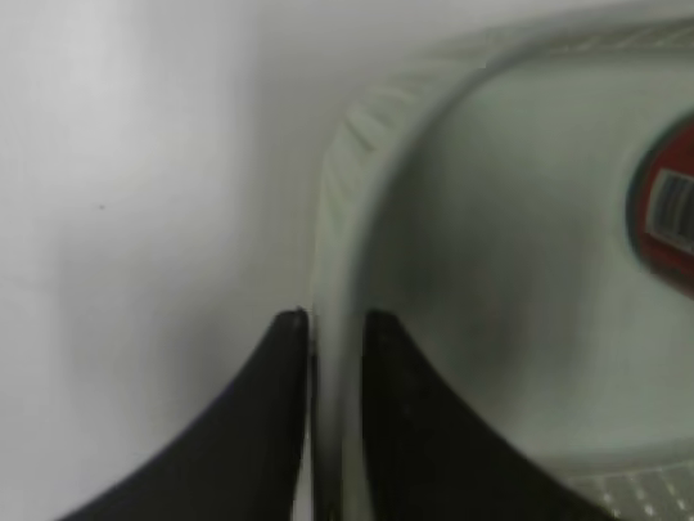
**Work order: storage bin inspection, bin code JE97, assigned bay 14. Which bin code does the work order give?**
The work order gives the bin code JE97.

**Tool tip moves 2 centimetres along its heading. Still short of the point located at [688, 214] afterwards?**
Yes.

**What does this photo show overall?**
A close-up view looks down at part of a pale, greenish-white container with a curved rim, resting on a light surface. Two dark gripper fingers reach in from the bottom, one on each side of the rim. A rounded red item with a pale label is partly visible at the right.

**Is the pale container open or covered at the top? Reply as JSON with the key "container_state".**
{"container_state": "open"}

